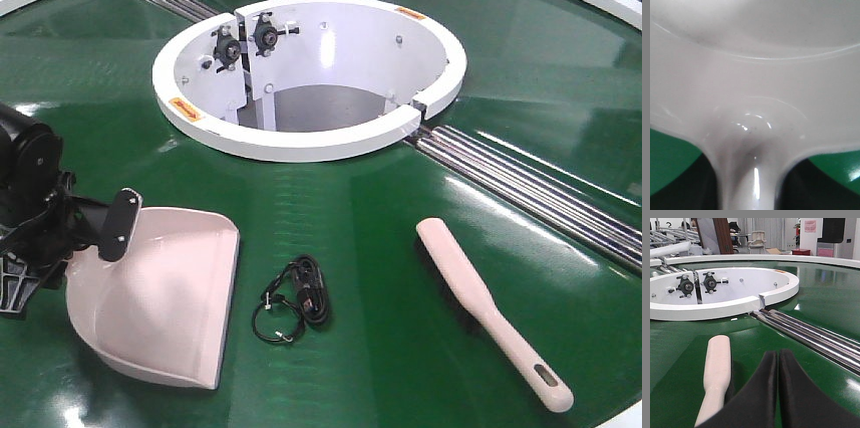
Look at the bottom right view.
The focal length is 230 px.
Operator: How far left/right, up/down and in/out from the fingertips is the broom at 719,368? No need to be exact.
Robot: Left by 3 in, down by 5 in, forward by 7 in
